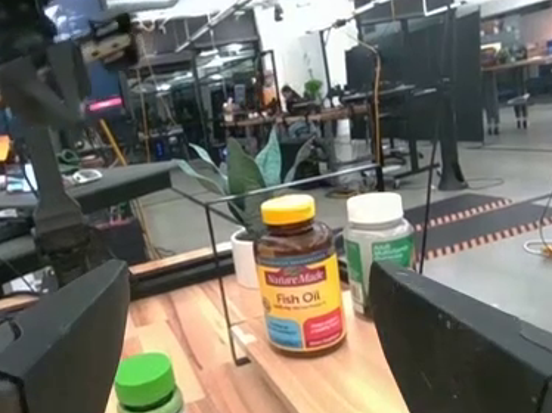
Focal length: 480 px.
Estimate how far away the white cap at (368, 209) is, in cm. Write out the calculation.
Real size ~ 4.9 cm
Edges: (347, 212), (401, 205)
Apparent size = sqrt((401 - 347)**2 + (212 - 205)**2) = 54 px
Distance from the camera = focal length * real size / apparent size = 480 * 4.9 / 54 = 43.6 cm
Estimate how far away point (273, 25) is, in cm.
504.7
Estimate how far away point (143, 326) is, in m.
0.655
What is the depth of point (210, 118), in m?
4.947
